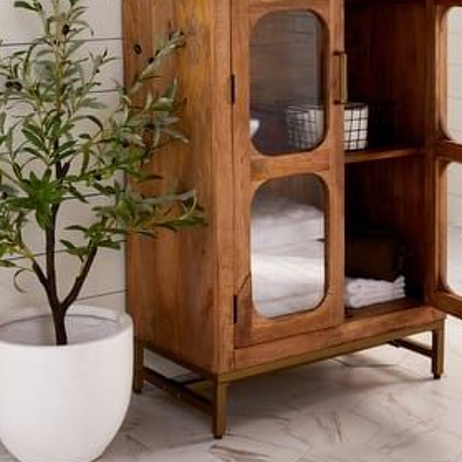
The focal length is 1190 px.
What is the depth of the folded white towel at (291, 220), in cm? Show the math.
Opposite edges: (250, 223), (324, 223)
Physical size ≈ 17.9 cm
Apparent size = 324 - 250 = 74 px
Distance from the camera = focal length × physical size / apparent size = 1190 × 17.9 / 74 = 287.9 cm
